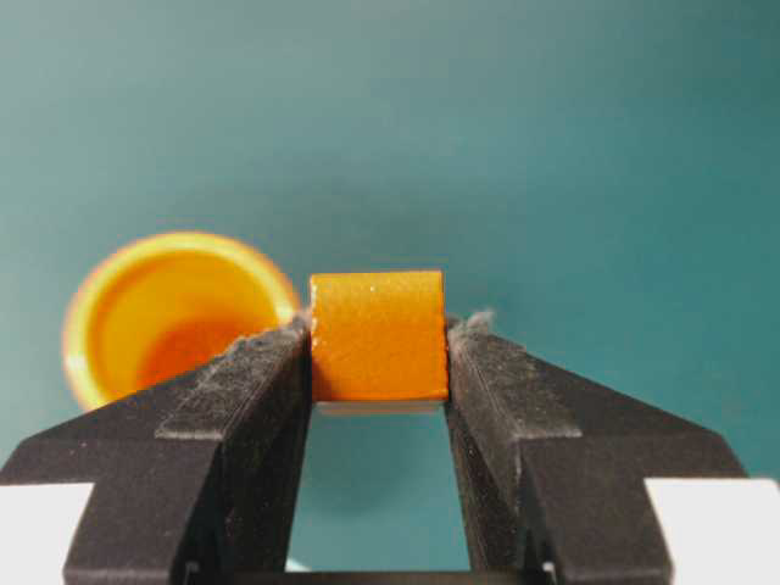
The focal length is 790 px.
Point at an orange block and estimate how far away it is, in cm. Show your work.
Pixel: (378, 322)
Edges: (312, 340), (443, 336)
Apparent span = sqrt((443 - 312)^2 + (340 - 336)^2) = 131 px
Real span: about 2.5 cm
Depth = focal length * real span / apparent span = 790 * 2.5 / 131 = 15.1 cm
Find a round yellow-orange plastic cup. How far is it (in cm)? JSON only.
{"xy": [172, 297], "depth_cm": 24.1}
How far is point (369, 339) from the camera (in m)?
0.152
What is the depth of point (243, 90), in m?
0.306
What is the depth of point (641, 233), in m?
0.305
